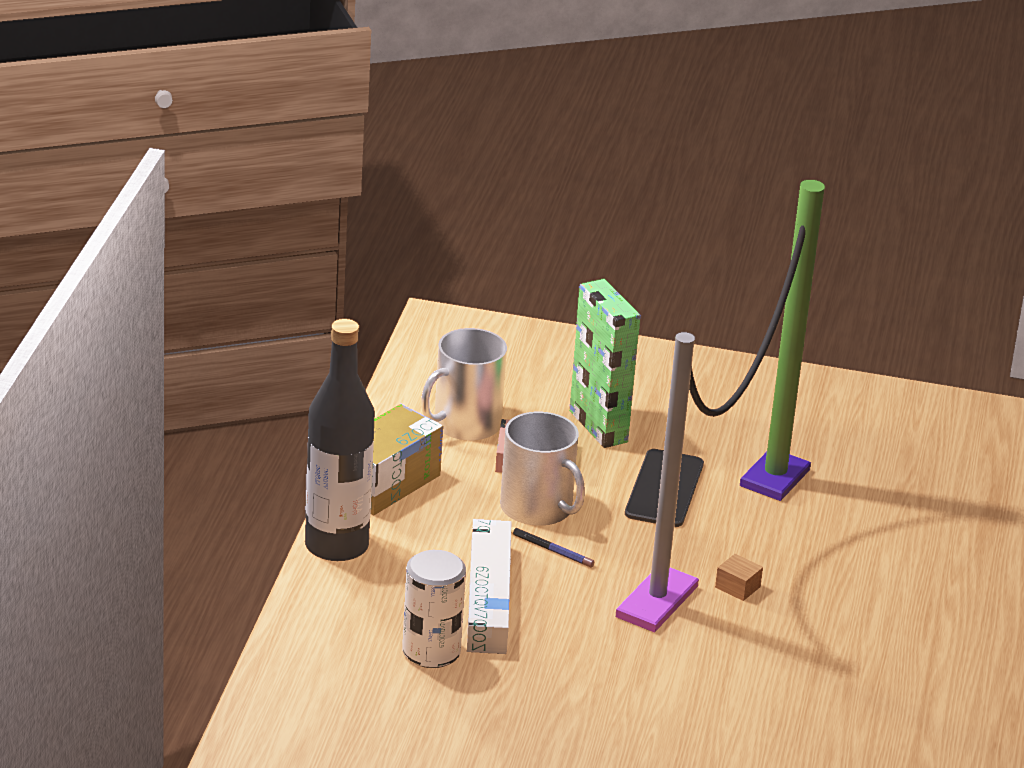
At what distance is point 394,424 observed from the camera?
3840 mm

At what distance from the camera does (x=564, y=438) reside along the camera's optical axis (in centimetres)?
382.7

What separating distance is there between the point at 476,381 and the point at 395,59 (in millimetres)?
2939

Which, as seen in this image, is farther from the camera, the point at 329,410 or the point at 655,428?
the point at 655,428

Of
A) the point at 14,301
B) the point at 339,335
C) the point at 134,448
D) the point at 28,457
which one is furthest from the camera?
the point at 14,301

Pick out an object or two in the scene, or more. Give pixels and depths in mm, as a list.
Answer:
- pencil (552, 547): 3760 mm
- box (604, 363): 3906 mm

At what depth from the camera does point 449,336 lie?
395.2 centimetres

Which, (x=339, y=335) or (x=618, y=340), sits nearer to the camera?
(x=339, y=335)

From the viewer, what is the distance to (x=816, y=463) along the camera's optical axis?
3.958m

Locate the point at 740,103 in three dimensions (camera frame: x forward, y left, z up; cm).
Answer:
(669.1, -48.1, 59.0)

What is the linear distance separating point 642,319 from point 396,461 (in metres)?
2.185

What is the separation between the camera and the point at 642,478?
153.22 inches

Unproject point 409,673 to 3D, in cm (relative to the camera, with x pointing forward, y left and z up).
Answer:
(355.4, 11.5, -32.4)

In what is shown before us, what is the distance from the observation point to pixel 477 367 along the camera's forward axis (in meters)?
3.896

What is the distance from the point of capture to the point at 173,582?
5161 millimetres

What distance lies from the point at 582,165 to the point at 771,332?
107.20 inches

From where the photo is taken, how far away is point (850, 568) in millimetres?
3774

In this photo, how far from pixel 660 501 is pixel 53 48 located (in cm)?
198.7
